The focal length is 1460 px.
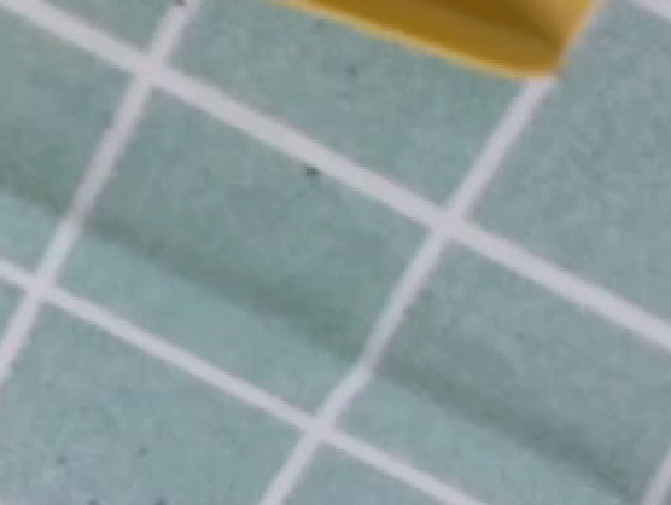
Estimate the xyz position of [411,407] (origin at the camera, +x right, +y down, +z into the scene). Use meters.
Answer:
(0.011, 0.024, 0.225)

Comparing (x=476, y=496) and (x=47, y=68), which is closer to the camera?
(x=47, y=68)

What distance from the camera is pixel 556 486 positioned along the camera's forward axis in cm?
22.9

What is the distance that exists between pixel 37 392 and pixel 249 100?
0.194 feet

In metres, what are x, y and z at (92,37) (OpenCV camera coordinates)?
(-0.034, -0.030, 0.204)

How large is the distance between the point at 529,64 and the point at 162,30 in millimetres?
51

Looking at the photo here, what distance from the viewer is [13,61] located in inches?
8.09

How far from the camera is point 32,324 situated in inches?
8.73

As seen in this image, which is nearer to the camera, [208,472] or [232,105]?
[232,105]

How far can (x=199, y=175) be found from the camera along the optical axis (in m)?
0.211

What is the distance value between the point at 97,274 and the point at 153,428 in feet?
0.090

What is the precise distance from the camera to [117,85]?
20.7 centimetres

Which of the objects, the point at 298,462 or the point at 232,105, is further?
the point at 298,462

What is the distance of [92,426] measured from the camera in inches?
9.00

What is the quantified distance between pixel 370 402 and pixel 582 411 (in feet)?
0.103

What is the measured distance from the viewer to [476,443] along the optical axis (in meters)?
0.227

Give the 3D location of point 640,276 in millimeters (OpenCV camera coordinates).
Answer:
(44, 3, 215)

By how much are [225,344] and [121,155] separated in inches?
1.32

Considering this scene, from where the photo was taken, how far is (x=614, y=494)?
0.753 ft

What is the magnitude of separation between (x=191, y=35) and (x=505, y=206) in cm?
5.1

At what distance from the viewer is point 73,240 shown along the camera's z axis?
0.708 ft
